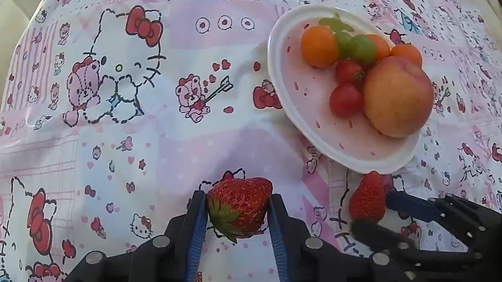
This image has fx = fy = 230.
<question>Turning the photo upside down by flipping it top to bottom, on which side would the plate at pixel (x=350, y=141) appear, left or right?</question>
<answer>Right</answer>
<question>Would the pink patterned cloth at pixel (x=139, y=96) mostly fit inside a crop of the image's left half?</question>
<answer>Yes</answer>
